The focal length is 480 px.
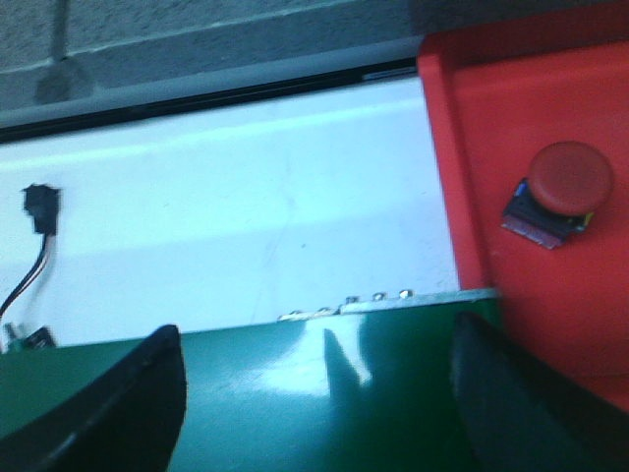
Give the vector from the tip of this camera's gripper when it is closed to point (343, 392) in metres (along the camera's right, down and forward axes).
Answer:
(0.012, 0.049, 0.117)

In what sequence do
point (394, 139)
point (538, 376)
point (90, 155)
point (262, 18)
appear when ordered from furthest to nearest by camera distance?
point (90, 155), point (394, 139), point (262, 18), point (538, 376)

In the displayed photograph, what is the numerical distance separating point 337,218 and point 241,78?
122mm

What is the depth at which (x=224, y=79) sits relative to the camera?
0.34 m

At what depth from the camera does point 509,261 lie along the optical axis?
29.9cm

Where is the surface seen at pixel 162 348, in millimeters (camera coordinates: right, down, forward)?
(-30, 25, 99)

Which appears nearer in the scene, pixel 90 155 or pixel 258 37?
pixel 258 37

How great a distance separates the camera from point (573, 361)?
0.905ft

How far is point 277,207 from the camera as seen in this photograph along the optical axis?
340 mm

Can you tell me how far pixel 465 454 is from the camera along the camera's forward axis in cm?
21.8

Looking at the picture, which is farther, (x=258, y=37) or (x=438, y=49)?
(x=438, y=49)

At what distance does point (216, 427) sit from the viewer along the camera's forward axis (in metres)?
0.24

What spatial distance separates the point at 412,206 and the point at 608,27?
0.17 meters

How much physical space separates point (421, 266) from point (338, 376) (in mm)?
104

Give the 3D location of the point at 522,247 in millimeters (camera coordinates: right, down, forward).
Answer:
(130, 14, 300)

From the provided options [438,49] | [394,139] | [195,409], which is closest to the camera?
[195,409]

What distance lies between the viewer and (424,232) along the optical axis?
1.036 feet

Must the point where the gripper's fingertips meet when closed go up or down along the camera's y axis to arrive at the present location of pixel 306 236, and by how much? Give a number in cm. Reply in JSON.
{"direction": "up", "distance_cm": 2.4}

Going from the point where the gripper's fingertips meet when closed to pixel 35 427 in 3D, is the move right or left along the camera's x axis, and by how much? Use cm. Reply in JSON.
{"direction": "left", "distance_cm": 4.4}

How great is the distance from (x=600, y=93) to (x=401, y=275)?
17.7 cm

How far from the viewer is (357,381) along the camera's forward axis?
9.20 inches

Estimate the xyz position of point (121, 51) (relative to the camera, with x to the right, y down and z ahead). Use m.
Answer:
(-0.113, -0.103, 0.290)

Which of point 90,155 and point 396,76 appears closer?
point 396,76

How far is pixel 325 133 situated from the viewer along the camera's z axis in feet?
1.15

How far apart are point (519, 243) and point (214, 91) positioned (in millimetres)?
239

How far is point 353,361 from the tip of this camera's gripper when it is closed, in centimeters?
12.6

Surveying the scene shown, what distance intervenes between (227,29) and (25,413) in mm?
238
